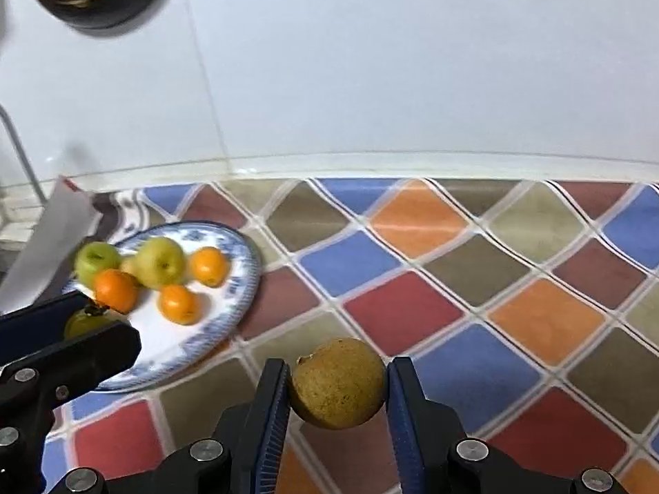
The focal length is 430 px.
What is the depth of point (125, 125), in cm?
43.9
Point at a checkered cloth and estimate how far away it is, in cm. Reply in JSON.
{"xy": [539, 299], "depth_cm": 29.5}
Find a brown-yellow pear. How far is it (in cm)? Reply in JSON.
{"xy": [339, 383], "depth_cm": 10.6}
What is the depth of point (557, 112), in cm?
32.3
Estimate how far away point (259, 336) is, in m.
0.309
